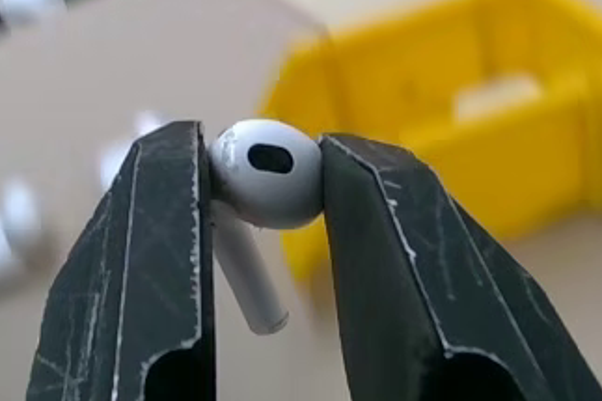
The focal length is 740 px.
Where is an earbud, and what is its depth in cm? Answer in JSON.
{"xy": [267, 166], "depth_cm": 9.7}
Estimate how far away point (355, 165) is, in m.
0.083
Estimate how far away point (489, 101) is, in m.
0.385
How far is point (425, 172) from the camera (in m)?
0.078
